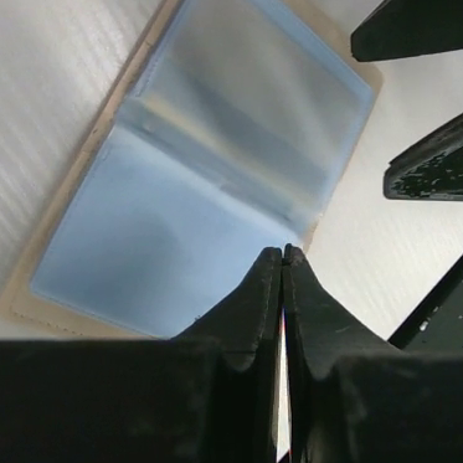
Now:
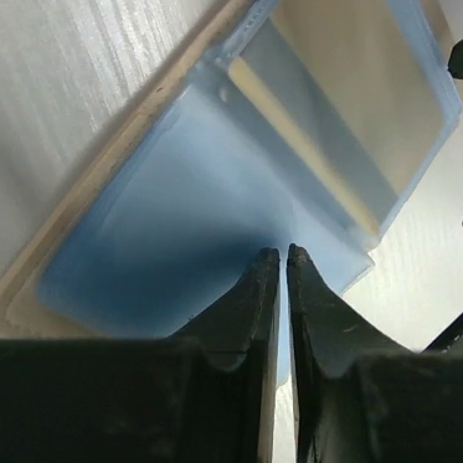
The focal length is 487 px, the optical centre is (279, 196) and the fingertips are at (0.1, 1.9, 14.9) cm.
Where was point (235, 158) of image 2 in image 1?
[168, 171]
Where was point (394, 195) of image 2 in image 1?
[324, 177]
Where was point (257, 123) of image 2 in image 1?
[180, 140]
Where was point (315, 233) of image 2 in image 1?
[254, 222]
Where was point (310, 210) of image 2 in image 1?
[245, 203]
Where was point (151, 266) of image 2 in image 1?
[115, 262]
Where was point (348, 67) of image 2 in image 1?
[250, 81]
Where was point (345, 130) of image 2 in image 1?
[261, 130]
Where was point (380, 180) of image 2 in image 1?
[309, 166]
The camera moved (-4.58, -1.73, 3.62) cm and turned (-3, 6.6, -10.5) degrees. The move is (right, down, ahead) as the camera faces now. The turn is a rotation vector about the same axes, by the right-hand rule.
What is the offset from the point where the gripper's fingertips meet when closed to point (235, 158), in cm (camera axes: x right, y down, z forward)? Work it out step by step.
In image 1: (168, 171)
Lens distortion: small
With the camera's turn undone = (168, 171) rotated by (3, -6.6, 10.5) degrees = (116, 118)
Shift in x = 116 - 235 = -119 px
Pixels from centre = 116 - 279 = -163 px
Depth = (focal length × move right - pixels from centre × move ahead) / shift = (487 × (-4.58) - (-163) × 3.62) / (-119) = (-2230.46 - (-590.06)) / (-119) = -1640.4 / (-119) = 13.8 cm
Right of the camera = (x - centre x) × depth / focal length = (235 - 279) × 13.8 / 487 = -1.2 cm
Down from the camera = (y - centre y) × depth / focal length = (158 - 196) × 13.8 / 487 = -1.1 cm
Offset = (right, down, depth) - fingertips = (-1.2, -1.1, 13.8) - (0.1, 1.9, 14.9) = (-1.3, -3.0, -1.1) cm
Would the fingertips close on that exact spot? no
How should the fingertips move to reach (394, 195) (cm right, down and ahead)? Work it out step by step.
In image 1: (324, 177)
Lens distortion: small
With the camera's turn undone = (324, 177) rotated by (3, -6.6, 10.5) degrees = (273, 155)
Shift in x = 273 - 394 = -121 px
Pixels from centre = 273 - 279 = -6 px
Depth = (focal length × move right - pixels from centre × move ahead) / shift = (487 × (-4.58) - (-6) × 3.62) / (-121) = (-2230.46 - (-21.72)) / (-121) = -2208.74 / (-121) = 18.3 cm
Right of the camera = (x - centre x) × depth / focal length = (394 - 279) × 18.3 / 487 = 4.3 cm
Down from the camera = (y - centre y) × depth / focal length = (195 - 196) × 18.3 / 487 = 0.0 cm
Offset = (right, down, depth) - fingertips = (4.3, 0.0, 18.3) - (0.1, 1.9, 14.9) = (4.2, -1.9, 3.4) cm
Would the fingertips close on that exact spot? no
